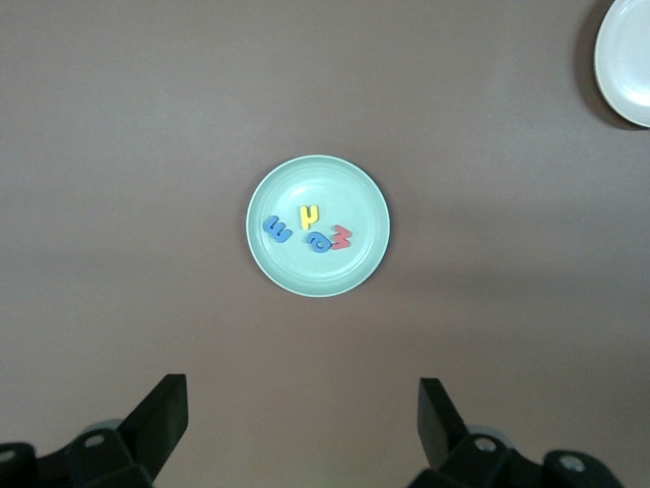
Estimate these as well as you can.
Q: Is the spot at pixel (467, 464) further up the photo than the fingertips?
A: No.
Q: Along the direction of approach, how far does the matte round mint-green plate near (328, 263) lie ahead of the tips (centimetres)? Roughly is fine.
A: Roughly 42 centimetres.
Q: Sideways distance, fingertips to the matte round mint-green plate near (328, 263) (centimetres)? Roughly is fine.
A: 1 centimetre right, roughly.
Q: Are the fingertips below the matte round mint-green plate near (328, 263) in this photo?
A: Yes.
